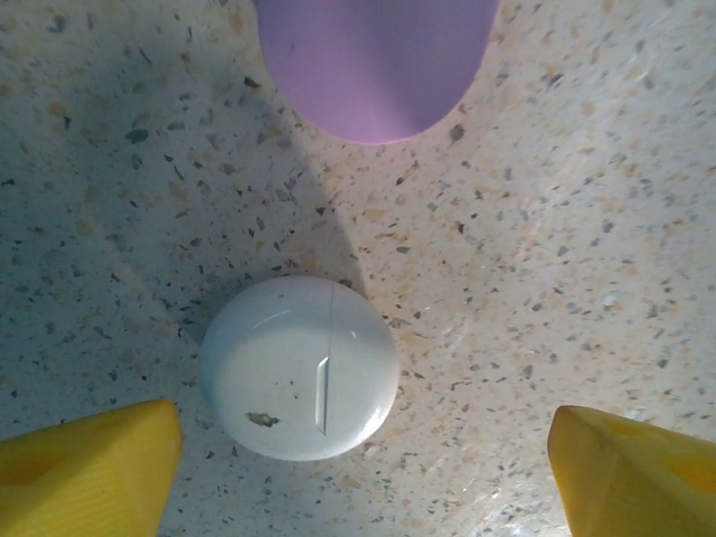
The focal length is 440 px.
which is nearer, the round white case at (300, 368) or the point at (601, 457)
Options: the point at (601, 457) | the round white case at (300, 368)
the point at (601, 457)
How far would I have to move to get from the point at (523, 305) to the point at (219, 338) in a straight line?
Options: 6 in | 3 in | 12 in
3 in
What is the direct line distance between the point at (342, 176) and the point at (601, 457)?
Options: 5 in | 2 in | 1 in | 3 in
3 in
Checking: how far is the point at (523, 305) from my camera right now?
Options: 2 in | 5 in
5 in
From the camera, how far is the point at (219, 338)? Roughly is fine.
4 in
Compute the norm of the vector from the round white case at (300, 368) to the point at (198, 38). Roughly is fine.
3 in
How far does the camera sit from the point at (324, 387)? Roughly is fine.
4 in
